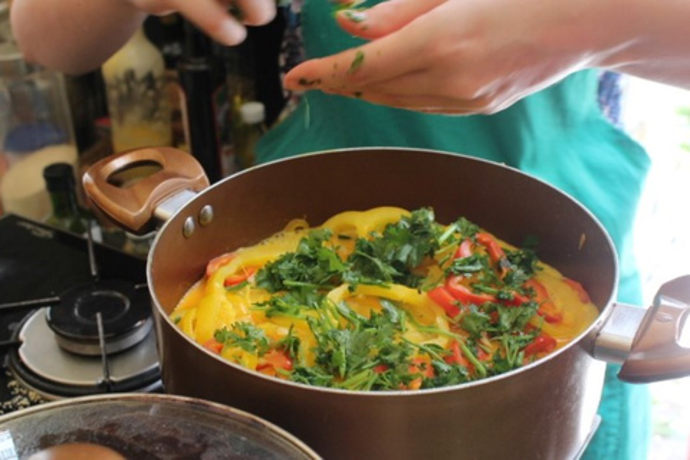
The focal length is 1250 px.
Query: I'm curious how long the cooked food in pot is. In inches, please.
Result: 9.2 inches
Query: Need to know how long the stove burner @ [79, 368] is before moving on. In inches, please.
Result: 3.6 inches
